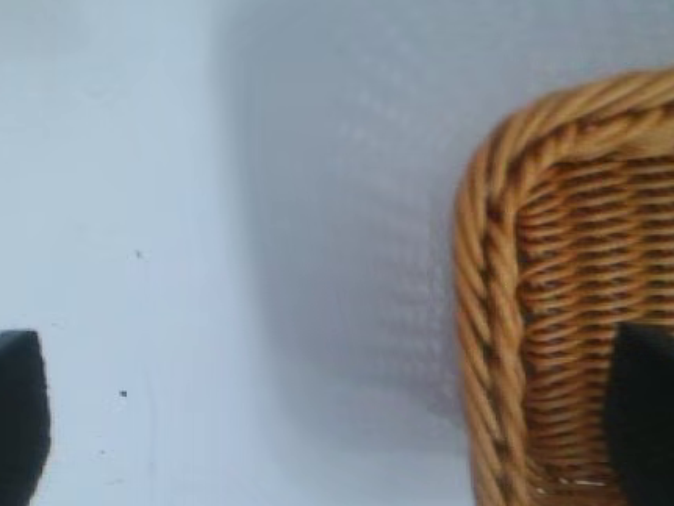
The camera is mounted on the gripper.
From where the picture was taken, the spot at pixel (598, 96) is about 216 millimeters away.
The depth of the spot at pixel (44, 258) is 276 millimeters.
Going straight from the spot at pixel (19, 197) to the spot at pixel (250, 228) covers 77 millimeters.
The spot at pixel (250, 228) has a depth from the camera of 281 millimeters.
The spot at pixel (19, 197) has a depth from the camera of 270 millimeters.
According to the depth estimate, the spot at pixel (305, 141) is 275 millimeters from the camera.
